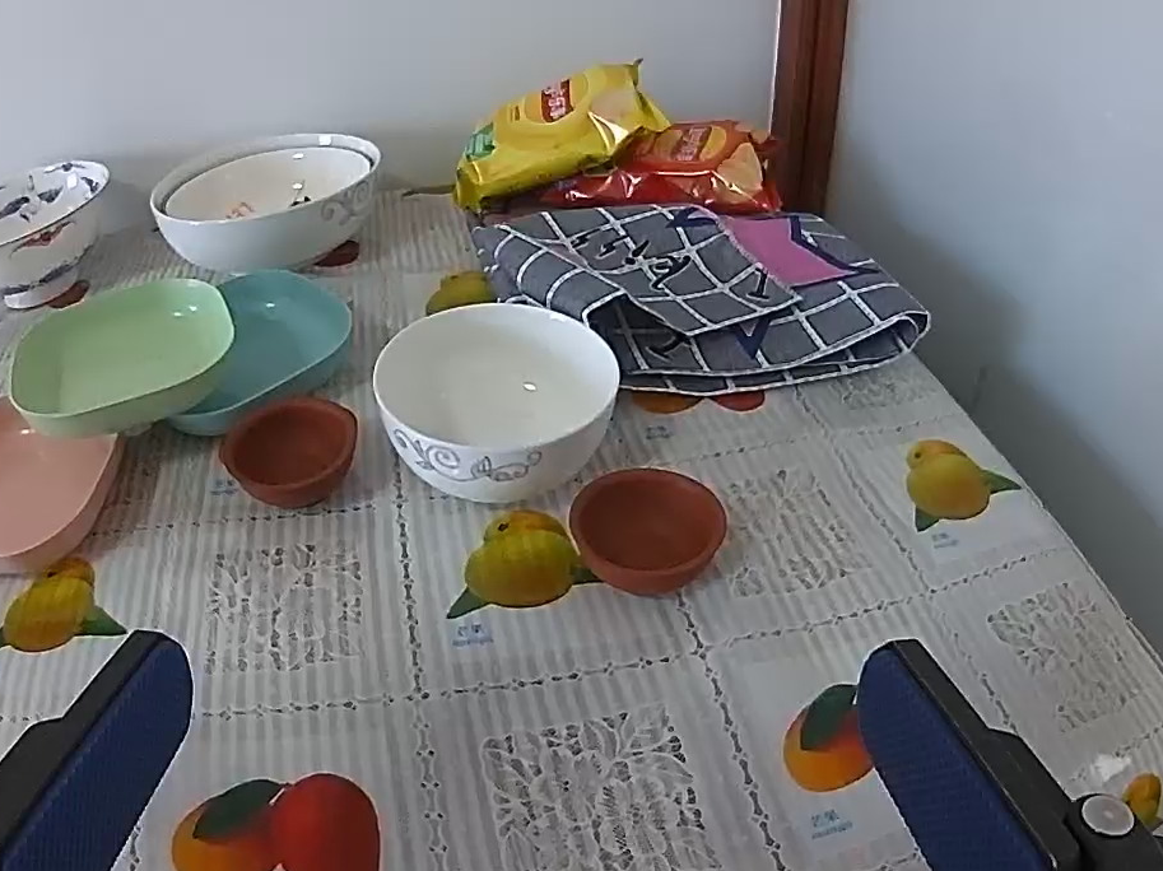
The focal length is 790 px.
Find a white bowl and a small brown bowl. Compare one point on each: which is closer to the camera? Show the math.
White bowl: pixel (493, 396), depth ≈ 43.4 cm
Small brown bowl: pixel (649, 529), depth ≈ 36.9 cm
Compare the depths: 36.9 < 43.4
Answer: small brown bowl
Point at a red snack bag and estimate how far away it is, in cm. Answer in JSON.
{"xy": [712, 161], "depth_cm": 60.2}
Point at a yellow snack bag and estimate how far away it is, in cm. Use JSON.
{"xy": [571, 126], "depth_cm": 60.3}
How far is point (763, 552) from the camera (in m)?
0.370
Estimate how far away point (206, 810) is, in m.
0.266
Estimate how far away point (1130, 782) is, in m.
0.248
